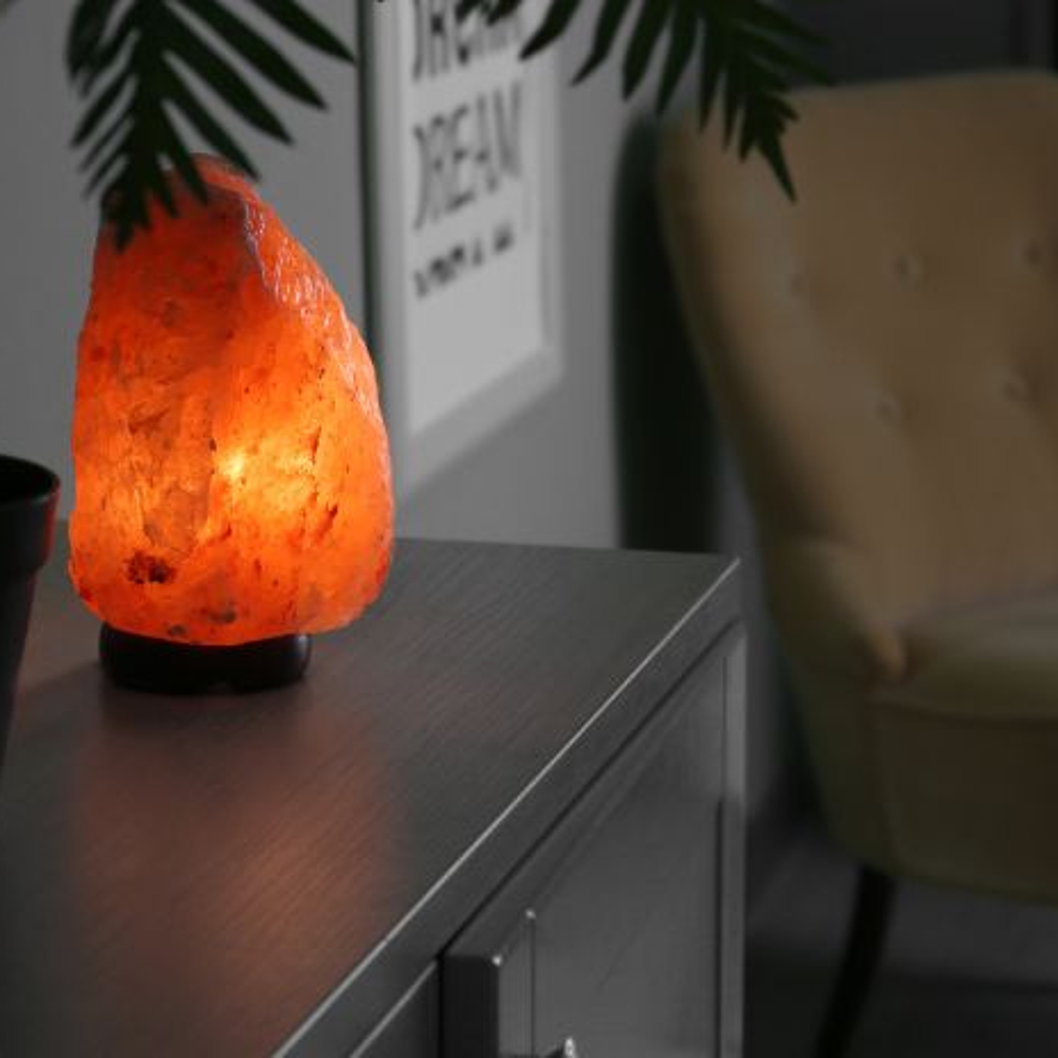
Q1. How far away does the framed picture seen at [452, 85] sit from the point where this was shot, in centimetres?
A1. 308.8 cm

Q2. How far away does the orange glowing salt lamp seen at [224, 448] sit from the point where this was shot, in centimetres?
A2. 199.0 cm

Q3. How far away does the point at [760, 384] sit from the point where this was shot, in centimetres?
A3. 358.8 cm

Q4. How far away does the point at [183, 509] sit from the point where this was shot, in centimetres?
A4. 199.3 cm

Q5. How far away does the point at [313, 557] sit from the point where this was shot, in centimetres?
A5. 199.6 cm

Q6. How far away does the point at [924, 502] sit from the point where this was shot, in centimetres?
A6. 368.1 cm

